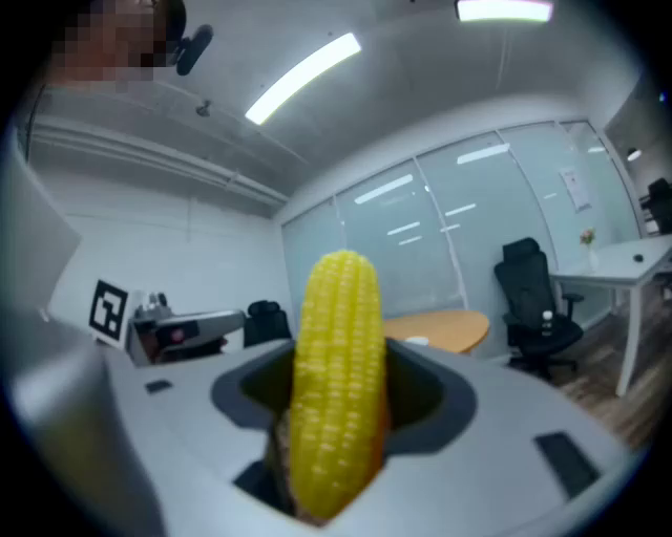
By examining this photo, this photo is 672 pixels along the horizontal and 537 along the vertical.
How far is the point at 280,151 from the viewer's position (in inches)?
88.15

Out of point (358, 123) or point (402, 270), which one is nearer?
point (402, 270)

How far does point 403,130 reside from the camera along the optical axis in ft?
4.943

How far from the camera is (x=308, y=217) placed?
7.179 ft

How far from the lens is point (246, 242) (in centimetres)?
207.6

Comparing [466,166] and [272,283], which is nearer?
[466,166]

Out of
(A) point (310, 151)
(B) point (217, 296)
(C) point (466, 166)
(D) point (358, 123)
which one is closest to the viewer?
(C) point (466, 166)

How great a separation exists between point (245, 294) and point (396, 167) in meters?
2.391

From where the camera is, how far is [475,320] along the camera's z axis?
0.744m

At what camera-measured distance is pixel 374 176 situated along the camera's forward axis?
1702 mm

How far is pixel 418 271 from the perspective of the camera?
1437 mm

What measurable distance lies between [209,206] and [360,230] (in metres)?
2.068

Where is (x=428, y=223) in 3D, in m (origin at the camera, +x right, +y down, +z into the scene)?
(0.877, -0.398, 1.394)

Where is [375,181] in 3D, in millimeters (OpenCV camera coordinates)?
(426, -964, 1693)

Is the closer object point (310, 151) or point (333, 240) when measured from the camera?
point (333, 240)

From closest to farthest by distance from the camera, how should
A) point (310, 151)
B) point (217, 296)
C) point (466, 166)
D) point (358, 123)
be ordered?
1. point (466, 166)
2. point (217, 296)
3. point (358, 123)
4. point (310, 151)

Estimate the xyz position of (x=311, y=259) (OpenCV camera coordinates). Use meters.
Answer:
(-0.373, -0.071, 2.133)

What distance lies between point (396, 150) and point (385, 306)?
70.57 inches

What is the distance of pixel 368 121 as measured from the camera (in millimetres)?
1738

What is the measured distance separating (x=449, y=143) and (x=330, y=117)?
171.9 cm

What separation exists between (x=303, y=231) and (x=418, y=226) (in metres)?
1.503

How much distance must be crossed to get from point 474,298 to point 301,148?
310.9 cm

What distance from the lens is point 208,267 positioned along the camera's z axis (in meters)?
1.562
